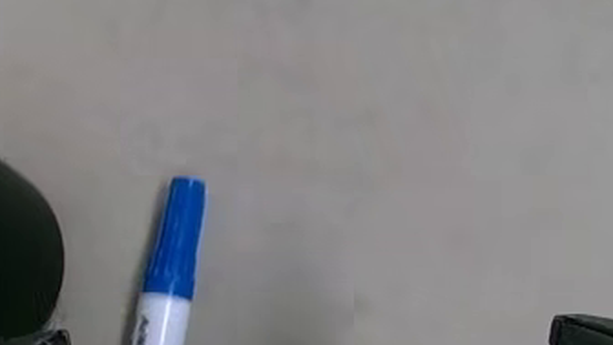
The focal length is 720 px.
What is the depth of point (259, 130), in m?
0.193
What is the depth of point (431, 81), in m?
0.188
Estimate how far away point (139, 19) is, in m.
0.204
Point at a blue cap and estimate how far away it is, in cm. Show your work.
Location: (170, 272)
Edges: (168, 294), (185, 178)
Apparent size = √((185 − 168)² + (294 − 178)²) = 117 px
Actual size ≈ 3.0 cm
Depth = focal length × actual size / apparent size = 720 × 3.0 / 117 = 18.5 cm
